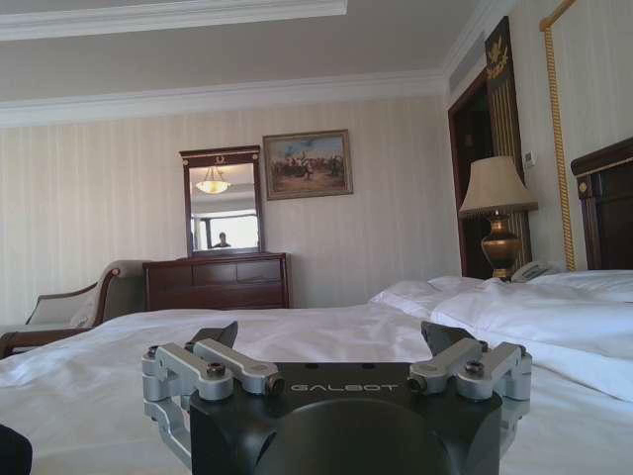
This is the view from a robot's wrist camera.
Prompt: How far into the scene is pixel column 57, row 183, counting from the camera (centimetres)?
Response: Roughly 360 centimeters.

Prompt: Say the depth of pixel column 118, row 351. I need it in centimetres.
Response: The depth is 87 centimeters.

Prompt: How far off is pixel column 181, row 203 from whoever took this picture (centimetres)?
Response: About 358 centimeters from the camera.

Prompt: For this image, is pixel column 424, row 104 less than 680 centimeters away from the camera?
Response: Yes

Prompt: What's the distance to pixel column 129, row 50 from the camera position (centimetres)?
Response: Depth: 291 centimeters.

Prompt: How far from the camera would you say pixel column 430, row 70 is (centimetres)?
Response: Roughly 356 centimeters from the viewpoint.

